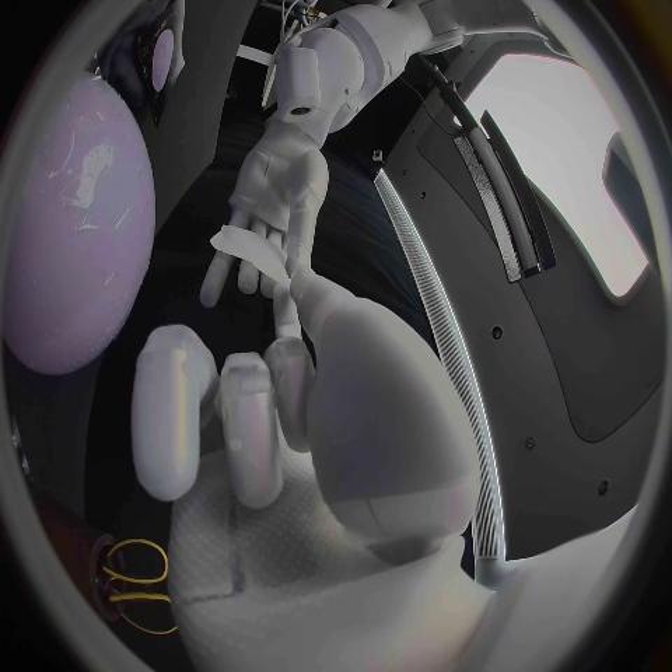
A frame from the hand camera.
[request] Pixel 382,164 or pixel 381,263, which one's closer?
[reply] Pixel 381,263
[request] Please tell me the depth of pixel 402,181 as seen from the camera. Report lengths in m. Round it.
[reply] 2.0 meters
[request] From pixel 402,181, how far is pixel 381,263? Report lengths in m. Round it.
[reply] 1.3 meters
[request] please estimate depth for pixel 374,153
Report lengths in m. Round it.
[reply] 2.2 meters
